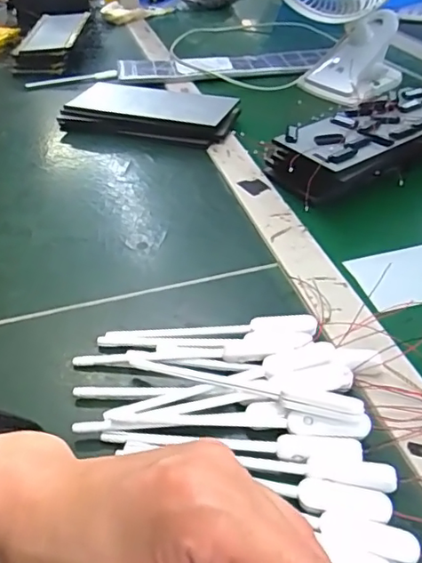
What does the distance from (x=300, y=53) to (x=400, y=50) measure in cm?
15.6

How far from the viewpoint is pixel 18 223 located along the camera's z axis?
50.3 cm

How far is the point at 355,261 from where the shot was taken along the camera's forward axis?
0.455 meters

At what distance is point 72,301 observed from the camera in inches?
16.64

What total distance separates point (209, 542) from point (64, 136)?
554mm

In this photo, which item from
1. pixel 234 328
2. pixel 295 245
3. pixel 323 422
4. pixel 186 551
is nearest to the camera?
pixel 186 551

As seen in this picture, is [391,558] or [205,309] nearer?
[391,558]

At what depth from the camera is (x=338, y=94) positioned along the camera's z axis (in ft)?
2.250

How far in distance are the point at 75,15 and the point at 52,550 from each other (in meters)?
0.912

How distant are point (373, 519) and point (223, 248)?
23.9 centimetres

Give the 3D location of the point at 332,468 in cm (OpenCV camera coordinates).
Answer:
(6.3, 9.6, 30.3)

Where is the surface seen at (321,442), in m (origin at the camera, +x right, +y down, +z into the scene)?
(0.060, 0.086, 0.314)

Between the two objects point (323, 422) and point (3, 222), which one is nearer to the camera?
point (323, 422)

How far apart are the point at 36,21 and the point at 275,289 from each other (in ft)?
2.372

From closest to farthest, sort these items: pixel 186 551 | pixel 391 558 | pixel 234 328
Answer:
1. pixel 186 551
2. pixel 391 558
3. pixel 234 328

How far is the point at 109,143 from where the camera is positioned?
0.619 meters

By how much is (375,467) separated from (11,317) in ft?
0.868

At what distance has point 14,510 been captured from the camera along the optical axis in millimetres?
204

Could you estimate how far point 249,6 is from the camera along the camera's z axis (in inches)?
47.25

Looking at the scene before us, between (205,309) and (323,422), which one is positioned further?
(205,309)

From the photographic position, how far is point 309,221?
0.488 meters

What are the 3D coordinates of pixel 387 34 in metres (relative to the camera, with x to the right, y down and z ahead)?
(0.240, -0.334, 0.716)

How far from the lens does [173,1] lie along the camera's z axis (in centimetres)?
107.8
